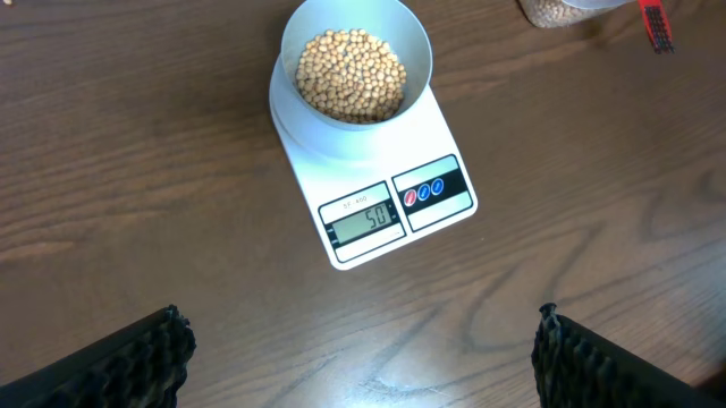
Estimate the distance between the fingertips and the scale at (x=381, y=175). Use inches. 9.9 inches
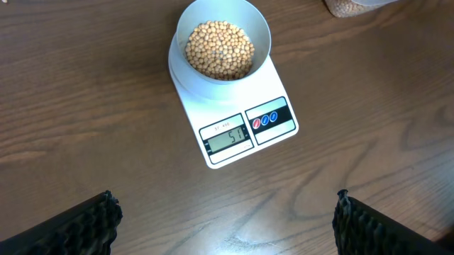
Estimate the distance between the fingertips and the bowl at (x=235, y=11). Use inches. 11.5 inches
